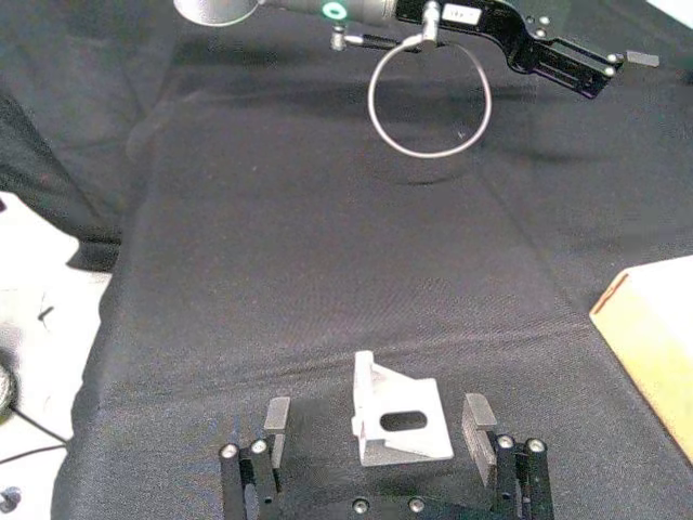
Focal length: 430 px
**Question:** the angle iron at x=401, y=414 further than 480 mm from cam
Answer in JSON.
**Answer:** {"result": false}

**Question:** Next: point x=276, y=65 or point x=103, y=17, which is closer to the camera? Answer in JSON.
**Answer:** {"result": "point x=276, y=65"}

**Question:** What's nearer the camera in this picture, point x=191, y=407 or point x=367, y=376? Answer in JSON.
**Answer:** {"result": "point x=367, y=376"}

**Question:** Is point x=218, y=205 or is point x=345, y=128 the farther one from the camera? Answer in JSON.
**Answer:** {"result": "point x=345, y=128"}

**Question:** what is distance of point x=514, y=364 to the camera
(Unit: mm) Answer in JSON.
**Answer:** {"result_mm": 217}

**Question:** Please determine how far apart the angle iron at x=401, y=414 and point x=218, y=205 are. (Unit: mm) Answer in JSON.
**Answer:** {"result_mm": 180}

